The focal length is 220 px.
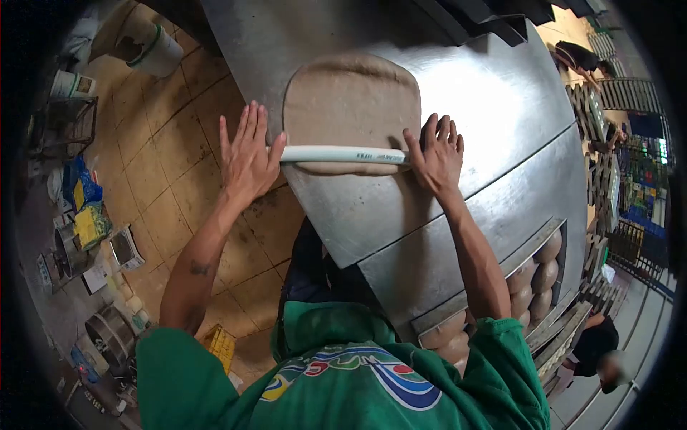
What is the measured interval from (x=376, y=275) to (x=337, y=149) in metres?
0.26

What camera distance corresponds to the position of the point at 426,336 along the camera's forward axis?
18.07 inches

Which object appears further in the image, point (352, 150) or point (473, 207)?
point (473, 207)

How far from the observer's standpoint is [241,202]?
0.970 ft

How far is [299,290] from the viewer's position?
0.59 m

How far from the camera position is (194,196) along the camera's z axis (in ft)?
3.62

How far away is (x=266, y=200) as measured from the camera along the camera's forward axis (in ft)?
3.90

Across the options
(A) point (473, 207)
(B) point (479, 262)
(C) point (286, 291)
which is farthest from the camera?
(C) point (286, 291)

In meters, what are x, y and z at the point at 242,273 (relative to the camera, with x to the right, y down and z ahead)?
(-0.663, 0.313, 1.255)

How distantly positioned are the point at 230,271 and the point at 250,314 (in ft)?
1.12

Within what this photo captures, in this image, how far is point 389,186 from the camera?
39.3 cm

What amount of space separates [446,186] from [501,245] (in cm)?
28.6

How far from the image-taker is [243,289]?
4.206ft

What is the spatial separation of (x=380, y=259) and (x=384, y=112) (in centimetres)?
27.6

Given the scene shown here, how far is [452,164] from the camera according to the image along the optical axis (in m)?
0.34

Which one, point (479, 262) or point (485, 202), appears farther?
point (485, 202)

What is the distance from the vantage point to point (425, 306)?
0.47 metres

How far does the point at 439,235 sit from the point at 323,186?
0.26m

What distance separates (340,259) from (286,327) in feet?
0.69

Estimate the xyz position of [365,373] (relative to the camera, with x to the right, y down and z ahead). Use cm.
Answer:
(2.2, 17.8, 21.8)

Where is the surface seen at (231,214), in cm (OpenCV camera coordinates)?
(-16.8, -1.3, 28.7)

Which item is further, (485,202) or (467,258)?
(485,202)

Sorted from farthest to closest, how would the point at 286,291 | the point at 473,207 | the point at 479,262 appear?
1. the point at 286,291
2. the point at 473,207
3. the point at 479,262
